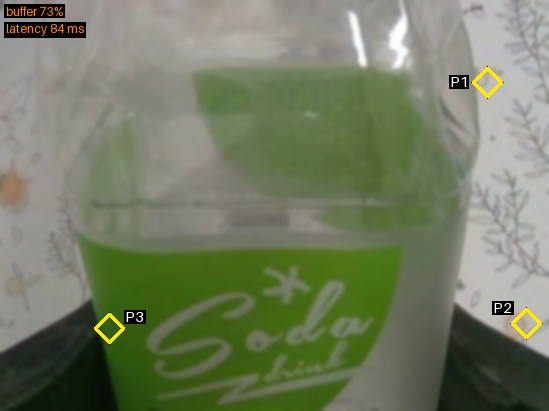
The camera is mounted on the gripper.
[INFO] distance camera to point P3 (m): 0.089
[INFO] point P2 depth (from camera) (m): 0.273
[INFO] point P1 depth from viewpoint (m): 0.282
